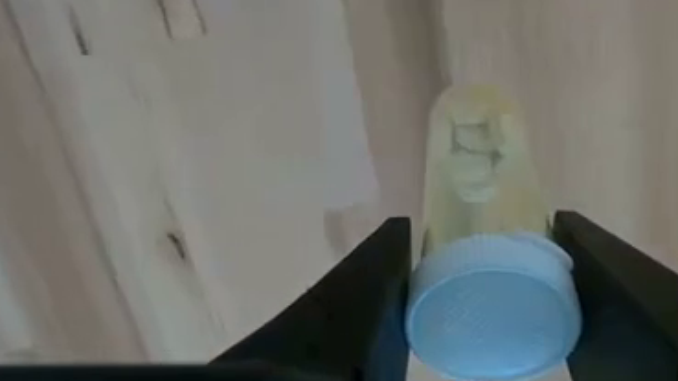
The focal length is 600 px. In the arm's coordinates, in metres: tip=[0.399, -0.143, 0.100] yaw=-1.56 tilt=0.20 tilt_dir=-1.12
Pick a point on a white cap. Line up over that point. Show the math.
White cap: pixel (493, 311)
Going straight down, the gripper lands at: (477, 241)
Gap right in the picture ≈ -0.005 m (measured in the arm's xy plane; from this camera angle, the point appears right of the landing spot)
Gap up in the picture ≈ 0.001 m
Picture right, in the arm's axes = (cos(yaw), sin(yaw)) = (cos(-1.56), sin(-1.56)) = (0.011, -1.000)
Picture up, in the arm's axes = (-sin(yaw), cos(yaw)) = (1.000, 0.011)
Move = gap right × picture right + gap up × picture up = -0.005 × (0.011, -1.000) + 0.001 × (1.000, 0.011) = (0.001, 0.005) m
New position = tip + move = (0.399, -0.143) + (0.001, 0.005) = (0.400, -0.138) m
Distance to move = √(0.001² + 0.005²) = 0.005 m
Lined up before the move (within 0.02 m)? 0.005 < 0.02, so yes
